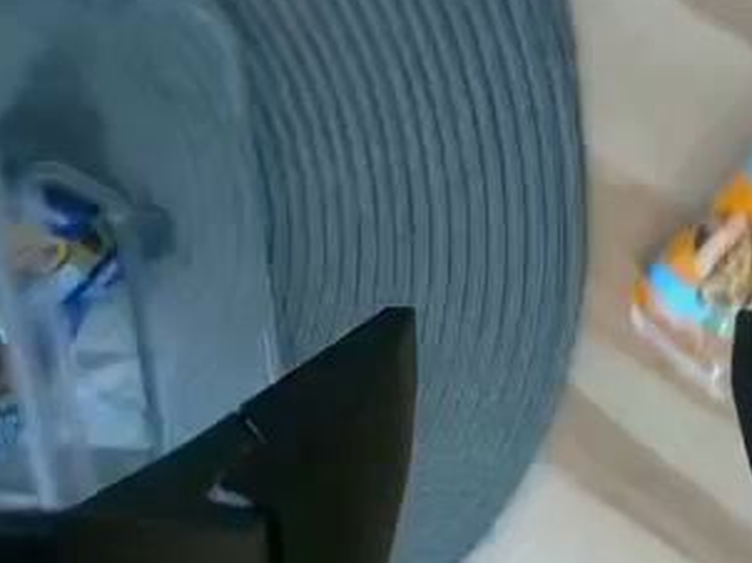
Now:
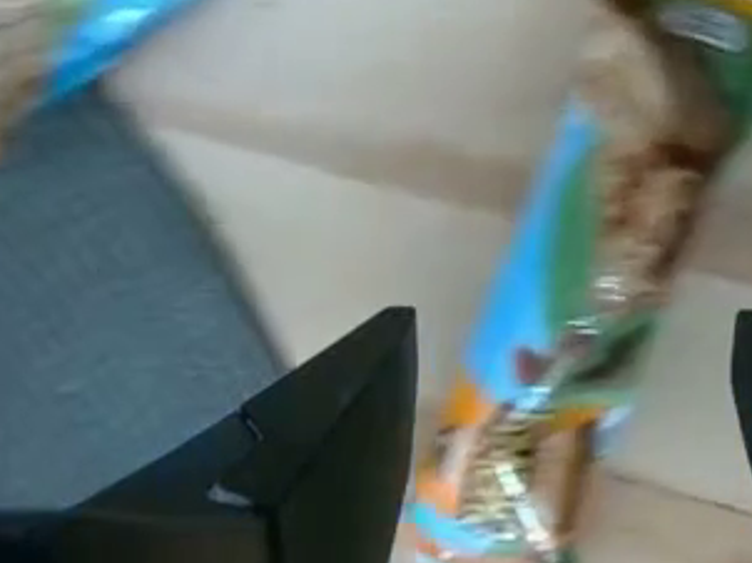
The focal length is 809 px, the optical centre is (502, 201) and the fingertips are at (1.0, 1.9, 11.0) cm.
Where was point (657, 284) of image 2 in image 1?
out of view
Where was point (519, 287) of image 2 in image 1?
out of view
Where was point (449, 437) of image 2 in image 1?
[724, 221]
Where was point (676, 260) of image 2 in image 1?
out of view
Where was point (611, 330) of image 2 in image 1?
out of view
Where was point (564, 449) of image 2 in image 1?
out of view
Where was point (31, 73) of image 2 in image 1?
out of view
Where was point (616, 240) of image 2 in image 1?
out of view
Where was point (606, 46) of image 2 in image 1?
out of view
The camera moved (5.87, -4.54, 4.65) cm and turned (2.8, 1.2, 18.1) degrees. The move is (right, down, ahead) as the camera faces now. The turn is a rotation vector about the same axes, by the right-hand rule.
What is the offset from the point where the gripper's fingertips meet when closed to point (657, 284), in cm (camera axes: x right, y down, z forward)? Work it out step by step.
In image 1: out of view, so can't triangulate
Depth: about 13.2 cm
Right of the camera = (x - centre x) * depth / focal length = (657 - 502) * 13.2 / 809 = 2.5 cm
Down from the camera = (y - centre y) * depth / focal length = (284 - 201) * 13.2 / 809 = 1.4 cm
From the fingertips = (right, down, depth) - fingertips = (2.5, 1.4, 13.2) - (1.0, 1.9, 11.0) = (1.5, -0.5, 2.2) cm
Would the fingertips close on that exact spot? no
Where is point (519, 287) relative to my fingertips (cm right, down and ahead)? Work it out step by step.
In image 1: out of view, so can't triangulate
Depth: about 13.7 cm
Right of the camera = (x - centre x) * depth / focal length = (519 - 502) * 13.7 / 809 = 0.3 cm
Down from the camera = (y - centre y) * depth / focal length = (287 - 201) * 13.7 / 809 = 1.5 cm
From the fingertips = (right, down, depth) - fingertips = (0.3, 1.5, 13.7) - (1.0, 1.9, 11.0) = (-0.7, -0.4, 2.7) cm
Would the fingertips close on that exact spot? no
